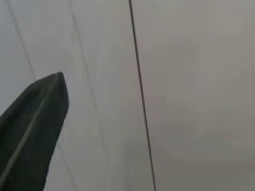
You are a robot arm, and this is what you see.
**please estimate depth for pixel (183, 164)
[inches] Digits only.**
24.9

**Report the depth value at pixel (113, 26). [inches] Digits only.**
17.8

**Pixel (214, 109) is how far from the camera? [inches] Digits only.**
21.1

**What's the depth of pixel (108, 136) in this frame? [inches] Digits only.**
18.5

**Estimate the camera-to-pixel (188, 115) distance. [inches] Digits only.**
21.6

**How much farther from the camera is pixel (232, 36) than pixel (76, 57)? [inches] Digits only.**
4.1

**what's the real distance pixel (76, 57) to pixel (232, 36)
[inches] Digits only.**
8.0

